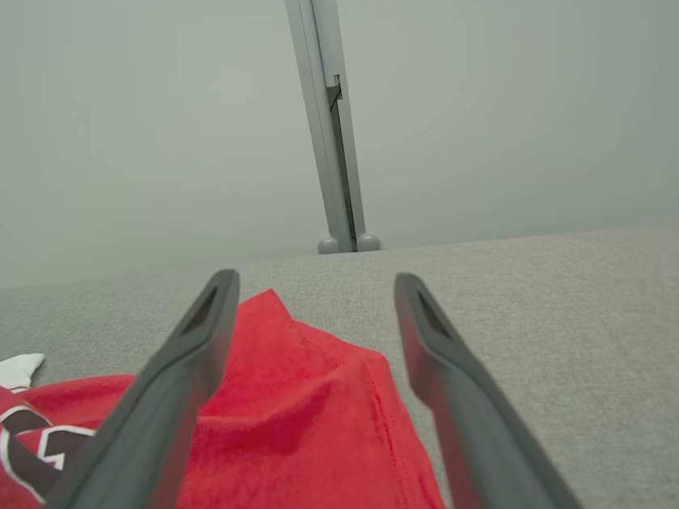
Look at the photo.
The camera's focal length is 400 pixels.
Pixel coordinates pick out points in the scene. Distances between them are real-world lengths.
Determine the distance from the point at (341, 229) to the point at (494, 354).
About 468 millimetres
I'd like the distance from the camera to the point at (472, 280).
About 308 millimetres
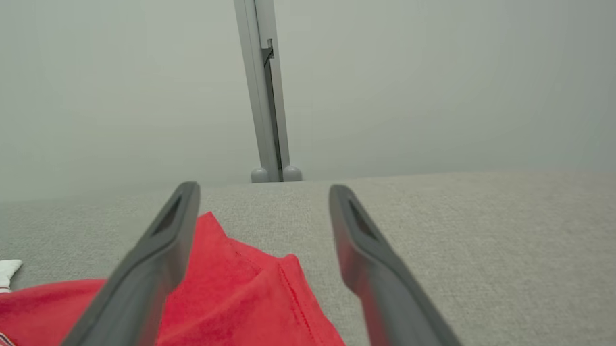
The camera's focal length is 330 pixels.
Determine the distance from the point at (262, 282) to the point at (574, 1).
About 644 millimetres
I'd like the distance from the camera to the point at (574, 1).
About 539 millimetres
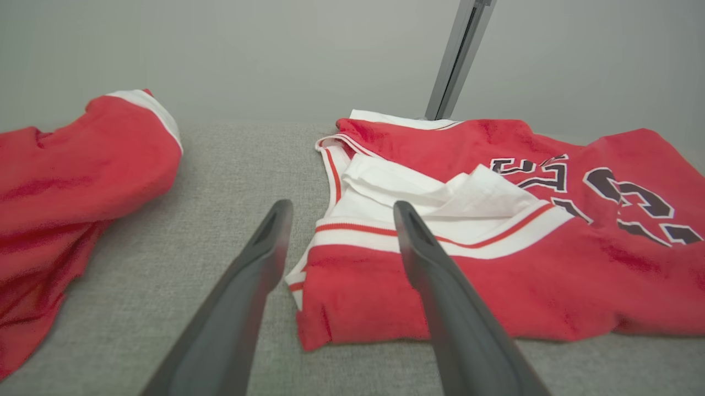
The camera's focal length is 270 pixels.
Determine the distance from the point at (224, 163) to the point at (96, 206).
About 97 millimetres
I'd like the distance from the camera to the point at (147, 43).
About 456 millimetres
